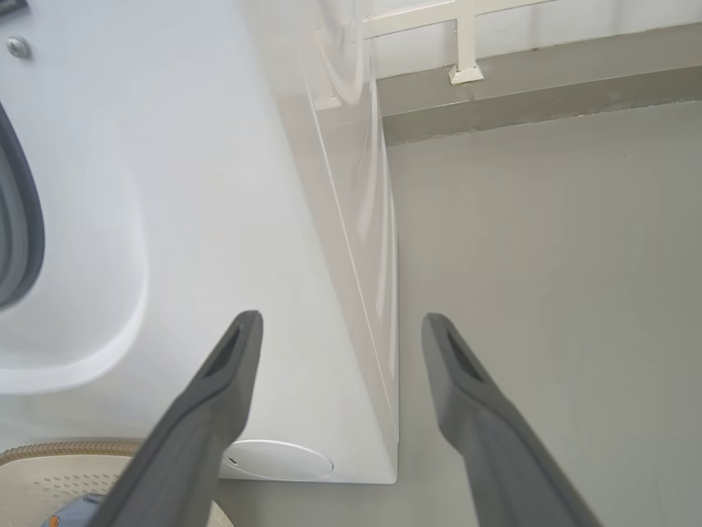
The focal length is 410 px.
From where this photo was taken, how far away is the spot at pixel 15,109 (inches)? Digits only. 6.3
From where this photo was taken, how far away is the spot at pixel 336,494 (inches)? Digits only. 16.2
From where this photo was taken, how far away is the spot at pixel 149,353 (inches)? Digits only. 10.0
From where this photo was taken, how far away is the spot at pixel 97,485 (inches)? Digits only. 15.4
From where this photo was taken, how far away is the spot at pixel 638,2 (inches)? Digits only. 34.8
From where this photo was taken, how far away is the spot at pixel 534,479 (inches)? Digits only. 2.5
